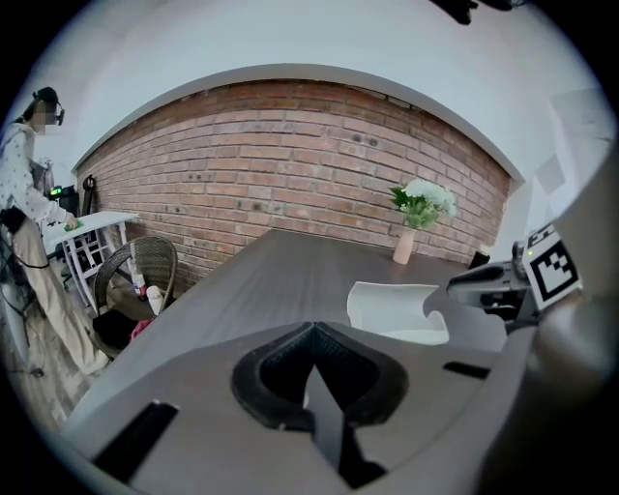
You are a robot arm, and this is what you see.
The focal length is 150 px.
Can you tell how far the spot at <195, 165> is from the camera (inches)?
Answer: 22.1
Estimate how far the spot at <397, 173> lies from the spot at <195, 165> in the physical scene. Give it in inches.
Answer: 37.6
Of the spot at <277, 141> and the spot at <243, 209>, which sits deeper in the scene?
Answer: spot at <243, 209>
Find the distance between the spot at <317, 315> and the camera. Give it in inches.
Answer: 8.4
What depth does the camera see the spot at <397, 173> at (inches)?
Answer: 21.2
